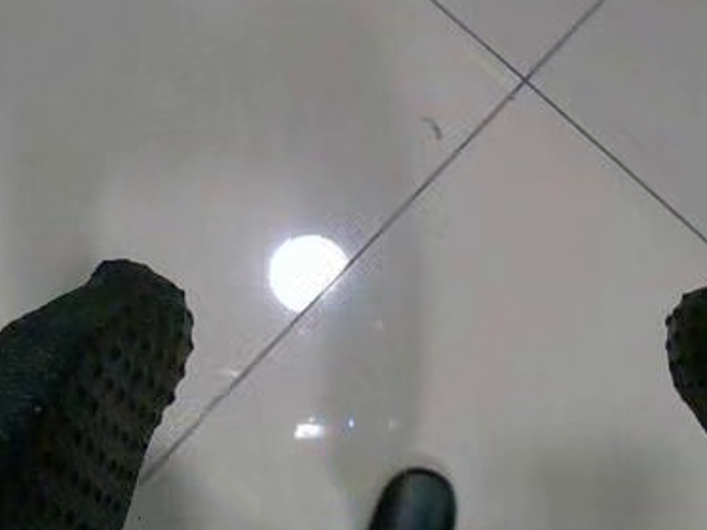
Input: Roughly how much farther back than the surface at column 158, row 283 is the surface at column 259, row 302?
(1) 31 centimeters (2) 12 centimeters (3) 19 centimeters (4) 51 centimeters
Output: (4) 51 centimeters
Input: please estimate depth for the surface at column 458, row 498
(1) 59 centimeters (2) 31 centimeters
Output: (1) 59 centimeters
Input: Say how far the surface at column 301, row 415 is from the surface at column 443, row 206.
(1) 20 centimeters (2) 42 centimeters
Output: (1) 20 centimeters
Input: How far into the scene is the surface at column 301, row 415, counting from the camera?
(1) 115 centimeters (2) 31 centimeters (3) 60 centimeters (4) 16 centimeters
Output: (3) 60 centimeters
Input: Based on this photo, what's the distance between the surface at column 259, row 302 and the surface at column 158, row 283?
(1) 25 centimeters (2) 36 centimeters (3) 52 centimeters
Output: (3) 52 centimeters
Input: How far does the surface at column 597, row 50 lie from the point of view of this shot?
(1) 260 centimeters (2) 541 centimeters (3) 125 centimeters (4) 60 centimeters
Output: (4) 60 centimeters
Input: What is the depth value of the surface at column 443, row 206?
(1) 31 centimeters (2) 60 centimeters
Output: (2) 60 centimeters
